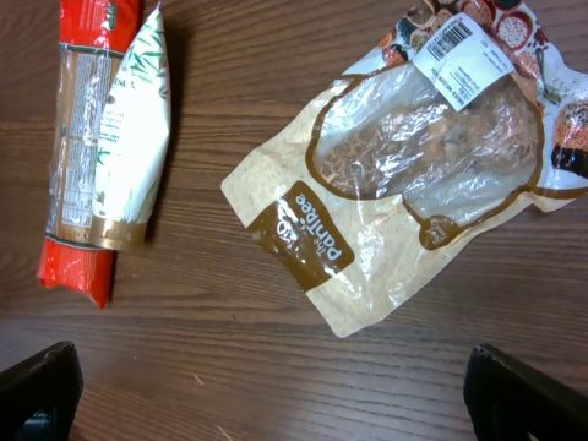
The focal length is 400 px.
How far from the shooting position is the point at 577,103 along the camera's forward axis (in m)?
0.223

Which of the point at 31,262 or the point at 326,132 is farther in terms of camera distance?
the point at 31,262

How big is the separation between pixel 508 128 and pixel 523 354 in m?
0.142

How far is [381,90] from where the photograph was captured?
0.266 m

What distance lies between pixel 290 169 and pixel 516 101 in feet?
0.474

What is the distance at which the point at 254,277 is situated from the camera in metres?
0.333

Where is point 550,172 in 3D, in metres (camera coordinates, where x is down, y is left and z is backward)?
(-0.027, -0.143, -0.228)

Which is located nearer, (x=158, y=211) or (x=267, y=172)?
(x=267, y=172)

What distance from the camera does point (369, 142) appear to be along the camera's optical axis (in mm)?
265

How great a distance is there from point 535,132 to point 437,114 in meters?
0.053

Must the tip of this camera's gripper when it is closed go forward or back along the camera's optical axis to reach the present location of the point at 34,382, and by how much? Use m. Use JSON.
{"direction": "back", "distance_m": 0.021}

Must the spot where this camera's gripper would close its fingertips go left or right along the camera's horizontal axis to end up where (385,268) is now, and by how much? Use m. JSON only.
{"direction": "right", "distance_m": 0.066}

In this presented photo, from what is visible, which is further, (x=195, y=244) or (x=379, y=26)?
(x=195, y=244)

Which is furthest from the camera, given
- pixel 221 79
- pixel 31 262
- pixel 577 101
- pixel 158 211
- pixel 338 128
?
pixel 31 262

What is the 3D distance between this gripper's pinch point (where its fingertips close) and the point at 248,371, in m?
0.265

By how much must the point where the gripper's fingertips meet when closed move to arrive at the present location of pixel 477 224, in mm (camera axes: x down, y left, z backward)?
(-32, -116, -150)

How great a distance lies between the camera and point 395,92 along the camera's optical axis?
0.263 m

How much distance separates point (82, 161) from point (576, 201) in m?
0.383

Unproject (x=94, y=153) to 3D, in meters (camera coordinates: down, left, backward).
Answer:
(-0.062, 0.185, -0.357)

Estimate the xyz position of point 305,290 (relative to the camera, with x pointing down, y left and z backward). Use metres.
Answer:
(0.054, -0.009, -0.307)

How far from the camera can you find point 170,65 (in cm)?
35.6

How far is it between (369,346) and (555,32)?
235 mm

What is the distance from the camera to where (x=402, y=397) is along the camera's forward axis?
11.41 inches

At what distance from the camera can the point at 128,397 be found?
0.398m

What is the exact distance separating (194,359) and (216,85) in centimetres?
24.8

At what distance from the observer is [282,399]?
328 mm

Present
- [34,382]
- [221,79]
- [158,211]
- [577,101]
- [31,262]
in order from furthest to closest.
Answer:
1. [31,262]
2. [158,211]
3. [221,79]
4. [577,101]
5. [34,382]
